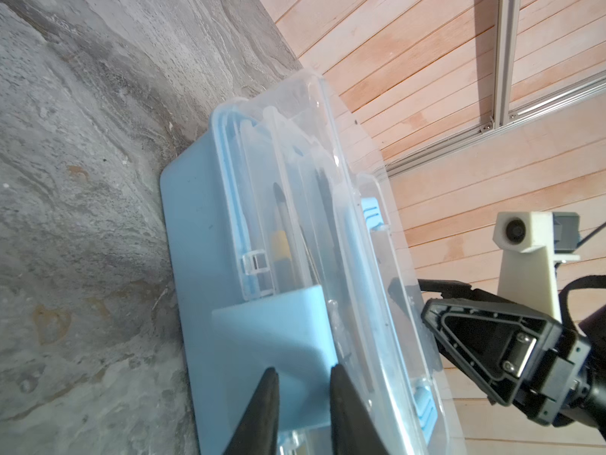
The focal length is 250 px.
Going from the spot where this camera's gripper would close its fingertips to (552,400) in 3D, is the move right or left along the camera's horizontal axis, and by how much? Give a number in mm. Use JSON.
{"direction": "right", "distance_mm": 171}

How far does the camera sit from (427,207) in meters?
0.817

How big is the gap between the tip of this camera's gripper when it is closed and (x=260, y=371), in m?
0.020

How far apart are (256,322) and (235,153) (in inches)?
3.36

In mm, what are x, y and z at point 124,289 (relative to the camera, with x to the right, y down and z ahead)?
(-101, 33, 144)

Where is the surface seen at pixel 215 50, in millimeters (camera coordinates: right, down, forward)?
(-97, -183, 288)

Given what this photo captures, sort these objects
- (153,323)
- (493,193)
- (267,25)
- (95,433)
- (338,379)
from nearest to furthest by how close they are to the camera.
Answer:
(338,379) → (95,433) → (153,323) → (267,25) → (493,193)

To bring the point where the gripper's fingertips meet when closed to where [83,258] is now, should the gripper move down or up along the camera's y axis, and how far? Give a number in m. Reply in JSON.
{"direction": "up", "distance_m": 0.038}

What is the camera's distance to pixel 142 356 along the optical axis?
5.60 inches

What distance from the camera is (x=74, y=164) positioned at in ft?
0.467

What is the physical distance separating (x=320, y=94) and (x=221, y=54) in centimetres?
23.2

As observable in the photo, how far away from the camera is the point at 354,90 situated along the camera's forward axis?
2.121 ft

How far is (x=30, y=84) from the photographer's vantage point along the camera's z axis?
0.448ft

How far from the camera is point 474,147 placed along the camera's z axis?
30.82 inches

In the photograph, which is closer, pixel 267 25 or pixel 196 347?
pixel 196 347

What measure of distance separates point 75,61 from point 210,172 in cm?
10.8

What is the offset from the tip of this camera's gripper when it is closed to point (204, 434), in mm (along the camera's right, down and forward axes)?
(-58, 61, 55)

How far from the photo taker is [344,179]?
0.379 feet

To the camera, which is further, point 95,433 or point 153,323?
point 153,323

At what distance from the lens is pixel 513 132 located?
735mm

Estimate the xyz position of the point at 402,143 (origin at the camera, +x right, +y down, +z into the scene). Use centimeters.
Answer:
(31.7, -25.0, 82.0)

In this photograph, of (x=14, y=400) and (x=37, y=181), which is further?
(x=37, y=181)

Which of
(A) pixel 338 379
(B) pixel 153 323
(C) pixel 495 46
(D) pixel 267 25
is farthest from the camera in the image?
(C) pixel 495 46

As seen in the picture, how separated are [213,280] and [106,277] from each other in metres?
0.057

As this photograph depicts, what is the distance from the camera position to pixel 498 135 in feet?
2.469

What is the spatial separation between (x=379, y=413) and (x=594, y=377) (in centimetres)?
23.3
